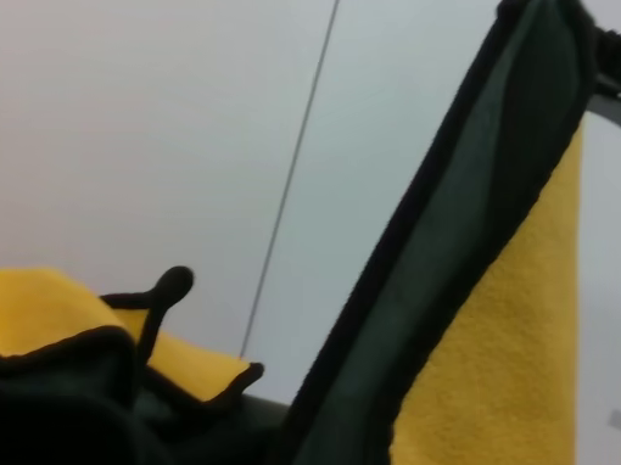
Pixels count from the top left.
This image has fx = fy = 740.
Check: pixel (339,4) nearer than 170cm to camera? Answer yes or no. Yes
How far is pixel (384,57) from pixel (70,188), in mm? 395mm
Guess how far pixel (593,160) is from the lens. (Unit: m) 0.94m
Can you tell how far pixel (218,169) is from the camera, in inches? 24in
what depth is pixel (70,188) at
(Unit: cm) 50cm
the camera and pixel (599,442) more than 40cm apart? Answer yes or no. Yes
